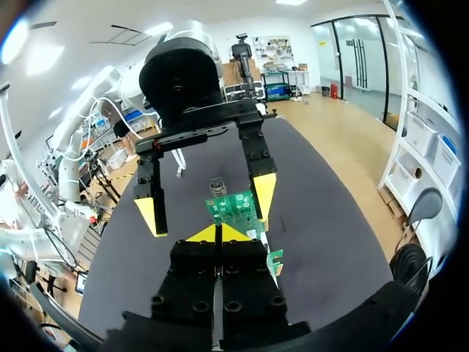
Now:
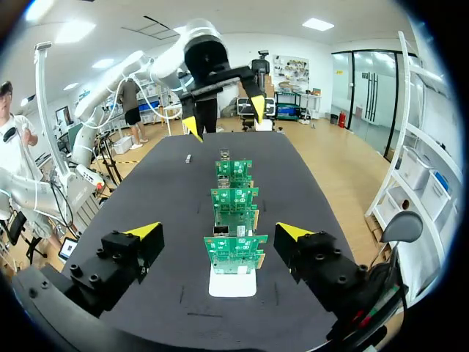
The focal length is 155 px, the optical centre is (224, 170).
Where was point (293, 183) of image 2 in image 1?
[311, 183]
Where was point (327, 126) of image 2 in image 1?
[320, 99]
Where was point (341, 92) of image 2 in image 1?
[328, 63]
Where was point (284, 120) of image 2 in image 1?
[276, 101]
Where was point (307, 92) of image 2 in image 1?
[293, 68]
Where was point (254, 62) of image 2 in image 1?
[234, 48]
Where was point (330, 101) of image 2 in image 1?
[318, 74]
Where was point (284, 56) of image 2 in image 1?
[263, 36]
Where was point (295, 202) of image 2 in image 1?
[319, 209]
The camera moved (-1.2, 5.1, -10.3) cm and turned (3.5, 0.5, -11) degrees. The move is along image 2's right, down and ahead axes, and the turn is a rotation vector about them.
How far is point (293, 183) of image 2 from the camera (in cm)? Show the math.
Match in image 1: (311, 183)
Lens distortion: too large to triangulate
Estimated depth ≈ 43.1 cm
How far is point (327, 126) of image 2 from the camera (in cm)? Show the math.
Match in image 1: (320, 99)
Lens distortion: too large to triangulate
Estimated depth ≈ 314.9 cm
